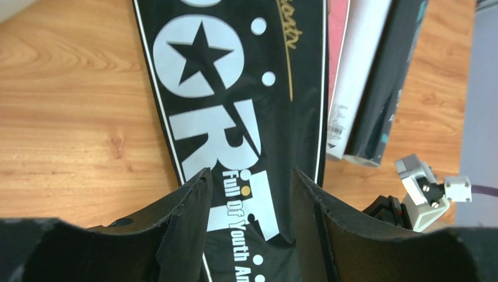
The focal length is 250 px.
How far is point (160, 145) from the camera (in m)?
0.325
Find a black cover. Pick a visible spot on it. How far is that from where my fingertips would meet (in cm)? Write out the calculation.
Where the fingertips would meet: at (251, 173), depth ≈ 14.9 cm
Black cover: at (235, 52), depth ≈ 27.3 cm
Ahead = object depth − fingertip depth = 27.3 − 14.9 = 12.4 cm
Right of the fingertips ≈ -1.8 cm
Down from the fingertips ≈ -11.5 cm
Distance = √(ahead² + right² + down²) = √(12.4² + (-1.8)² + (-11.5)²) = 17.0 cm
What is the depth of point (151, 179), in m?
0.322
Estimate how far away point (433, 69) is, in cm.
57.7
